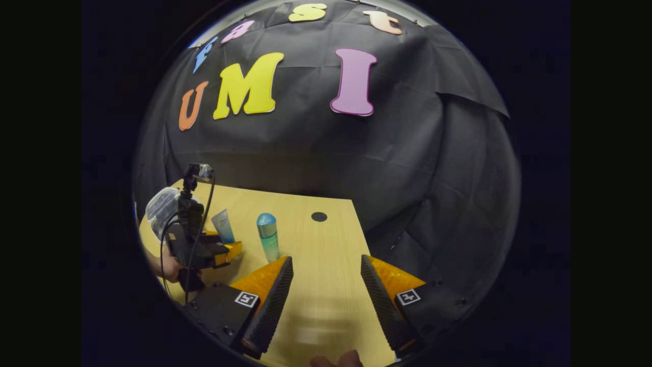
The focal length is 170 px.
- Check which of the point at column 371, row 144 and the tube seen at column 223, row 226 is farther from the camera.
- the point at column 371, row 144
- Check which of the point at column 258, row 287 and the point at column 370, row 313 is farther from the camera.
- the point at column 370, row 313
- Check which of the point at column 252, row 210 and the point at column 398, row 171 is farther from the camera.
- the point at column 398, row 171
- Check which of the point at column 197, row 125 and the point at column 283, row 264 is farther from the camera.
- the point at column 197, row 125
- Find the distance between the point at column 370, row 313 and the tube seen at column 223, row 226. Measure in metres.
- approximately 0.410m
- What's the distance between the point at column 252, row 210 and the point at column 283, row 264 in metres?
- approximately 0.531m
